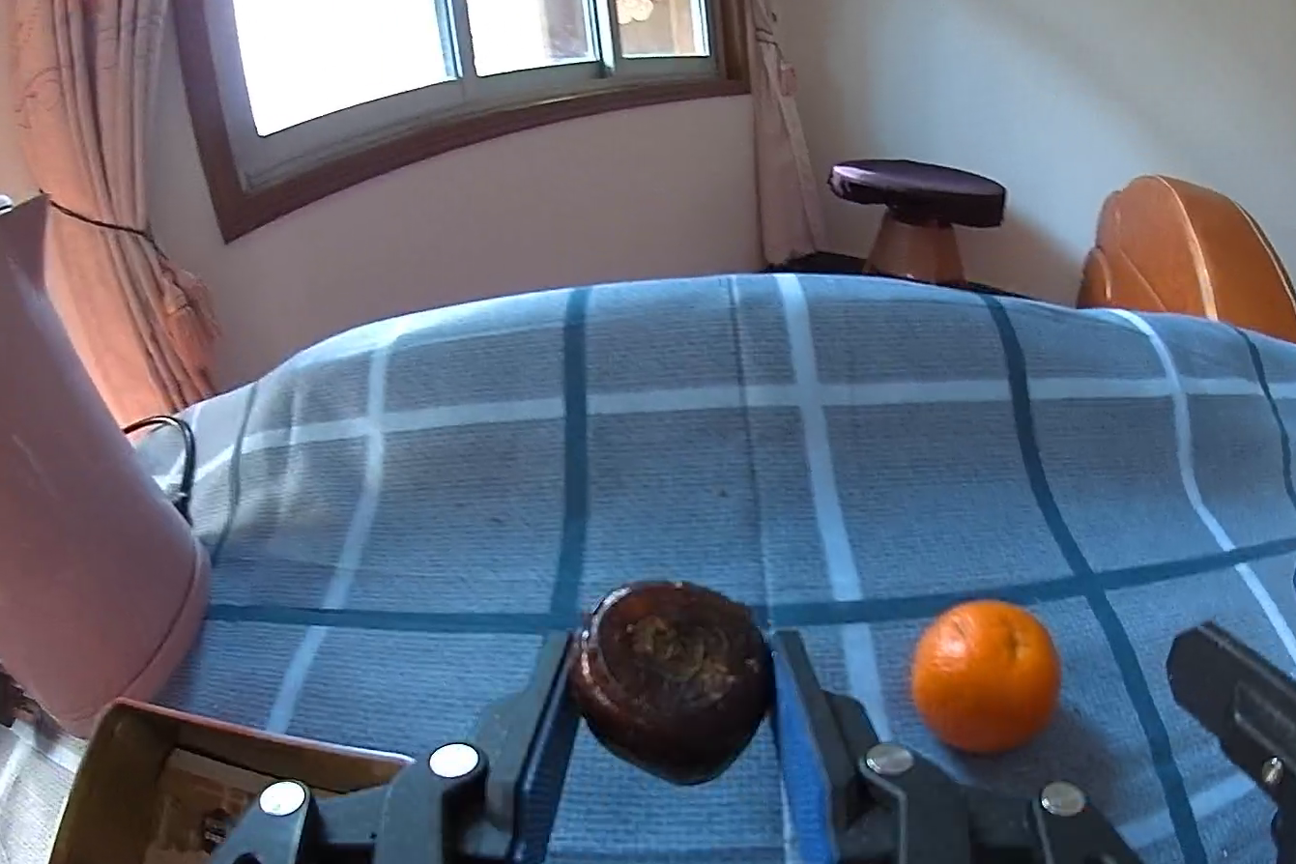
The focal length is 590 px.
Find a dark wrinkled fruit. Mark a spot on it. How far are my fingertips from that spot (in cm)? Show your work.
Where the fingertips would meet: at (671, 653), depth ≈ 13.1 cm
Dark wrinkled fruit: at (671, 673), depth ≈ 10.2 cm
Ahead = object depth - fingertip depth = 10.2 - 13.1 = -2.9 cm
Right of the fingertips ≈ 0.0 cm
Down from the fingertips ≈ -0.4 cm
Distance = sqrt(ahead^2 + right^2 + down^2) = sqrt((-2.9)^2 + 0.0^2 + (-0.4)^2) = 2.9 cm
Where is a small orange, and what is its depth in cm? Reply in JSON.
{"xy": [988, 664], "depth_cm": 14.2}
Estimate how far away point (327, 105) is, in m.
0.80
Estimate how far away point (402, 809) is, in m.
0.07
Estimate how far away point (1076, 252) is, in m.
1.77
